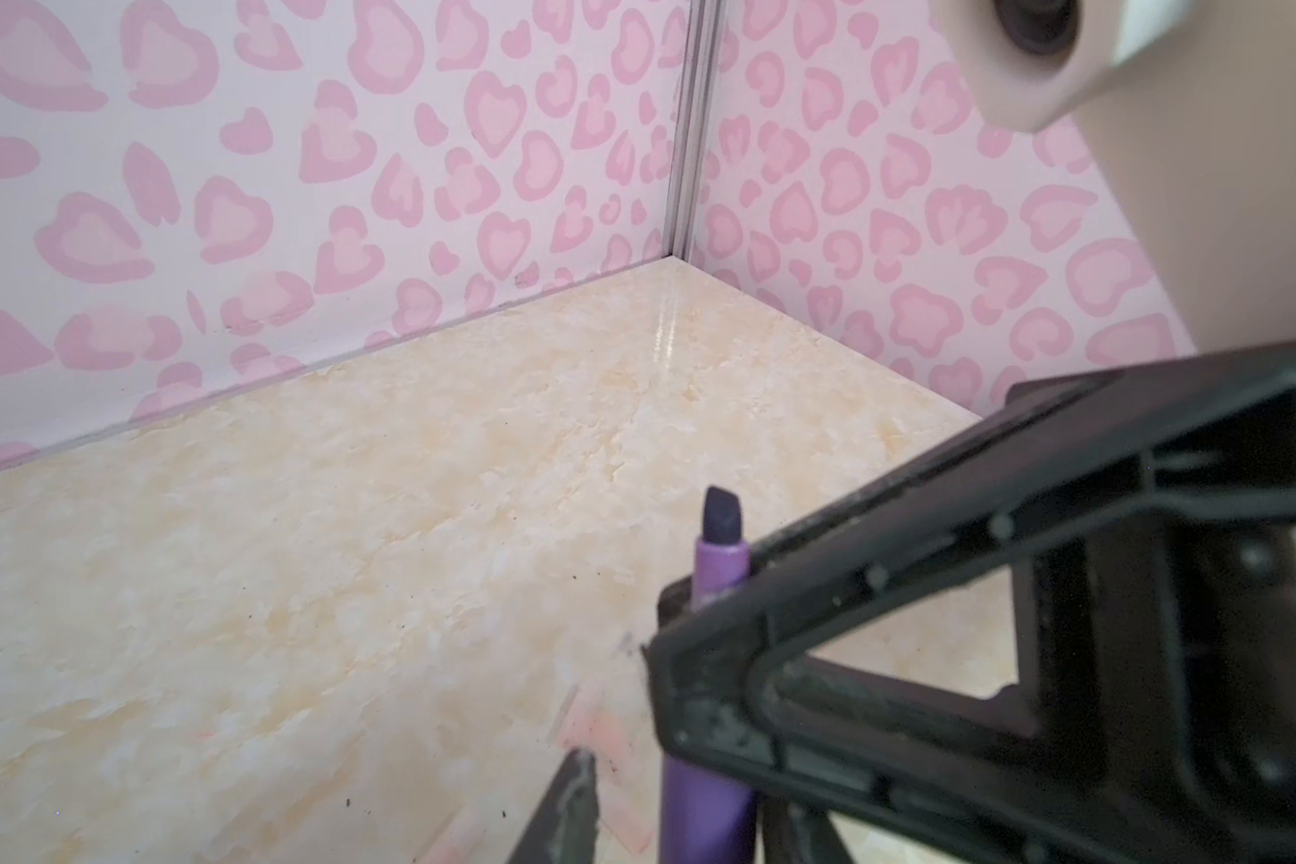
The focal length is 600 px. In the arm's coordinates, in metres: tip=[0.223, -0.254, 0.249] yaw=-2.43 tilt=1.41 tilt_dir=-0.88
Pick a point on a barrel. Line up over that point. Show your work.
Barrel: pixel (704, 859)
Spot straight below the gripper: (671, 785)
Gap right in the picture ≈ 0.006 m
Gap up in the picture ≈ -0.009 m
Picture right, in the arm's axes = (cos(yaw), sin(yaw)) = (cos(-2.43), sin(-2.43)) = (-0.757, -0.653)
Picture up, in the arm's axes = (-sin(yaw), cos(yaw)) = (0.653, -0.757)
Move = gap right × picture right + gap up × picture up = 0.006 × (-0.757, -0.653) + (-0.009) × (0.653, -0.757) = (-0.010, 0.003) m
Goal = tip + move = (0.223, -0.254) + (-0.010, 0.003) = (0.213, -0.251) m
Distance to move = √((-0.010)² + 0.003²) = 0.010 m
Lined up already (within 0.02 m)? 0.010 < 0.02, so yes
